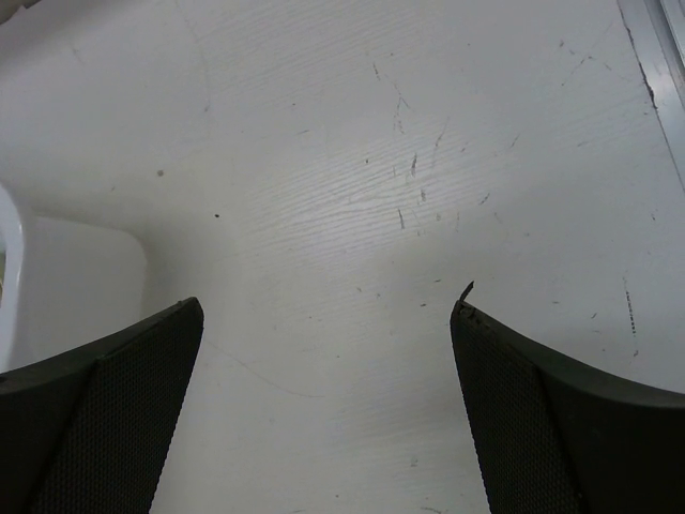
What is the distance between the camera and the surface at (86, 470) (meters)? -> Approximately 0.083 m.
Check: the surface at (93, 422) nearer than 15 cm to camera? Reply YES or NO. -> YES.
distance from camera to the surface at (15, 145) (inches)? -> Approximately 17.1 in.
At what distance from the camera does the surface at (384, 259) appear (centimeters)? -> Approximately 33.4 cm.
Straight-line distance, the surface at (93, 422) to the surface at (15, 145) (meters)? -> Approximately 0.481 m.
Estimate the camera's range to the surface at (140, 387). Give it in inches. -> Approximately 4.1 in.
